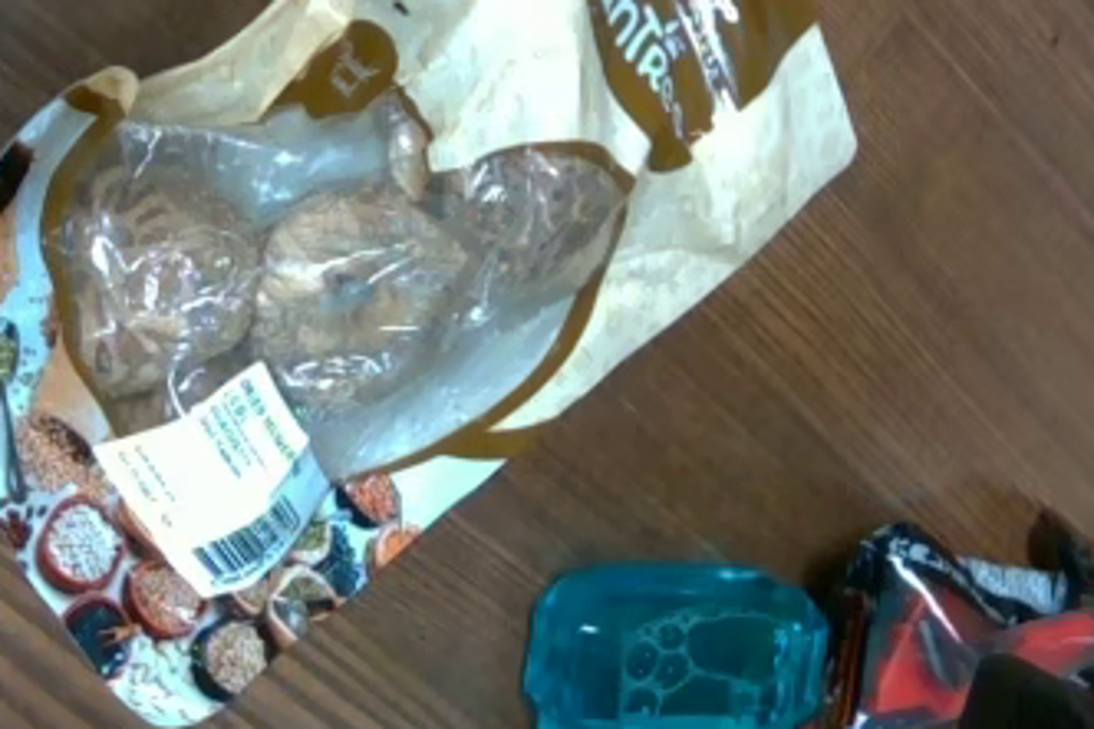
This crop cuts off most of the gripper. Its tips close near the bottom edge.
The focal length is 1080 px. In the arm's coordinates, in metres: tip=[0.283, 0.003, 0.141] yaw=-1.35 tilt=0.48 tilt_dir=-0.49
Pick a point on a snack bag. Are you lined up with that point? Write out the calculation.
Snack bag: at (311, 252)
Where the gripper would land: (218, 447)
Offset right in the picture ≈ 0.018 m
Offset up in the picture ≈ 0.039 m
Picture right, in the arm's axes = (cos(yaw), sin(yaw)) = (cos(-1.35), sin(-1.35)) = (0.219, -0.976)
Picture up, in the arm's axes = (-sin(yaw), cos(yaw)) = (0.976, 0.219)
Move = offset right × picture right + offset up × picture up = 0.018 × (0.219, -0.976) + 0.039 × (0.976, 0.219) = (0.042, -0.009) m
Goal = tip + move = (0.283, 0.003) + (0.042, -0.009) = (0.325, -0.006) m
Length of the move = √(0.042² + (-0.009)²) = 0.043 m
Lined up (within 0.02 m)? 0.043 ≥ 0.02, so no
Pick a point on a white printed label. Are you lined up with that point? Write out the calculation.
White printed label: at (215, 473)
Where the gripper would land: (218, 447)
Offset right in the picture ≈ 0.000 m
Offset up in the picture ≈ -0.006 m
Picture right, in the arm's axes = (cos(yaw), sin(yaw)) = (cos(-1.35), sin(-1.35)) = (0.219, -0.976)
Picture up, in the arm's axes = (-sin(yaw), cos(yaw)) = (0.976, 0.219)
Move = offset right × picture right + offset up × picture up = 0.000 × (0.219, -0.976) + (-0.006) × (0.976, 0.219) = (-0.006, -0.001) m
Goal = tip + move = (0.283, 0.003) + (-0.006, -0.001) = (0.277, 0.002) m
Length of the move = √((-0.006)² + (-0.001)²) = 0.006 m
Lined up (within 0.02 m)? 0.006 < 0.02, so yes
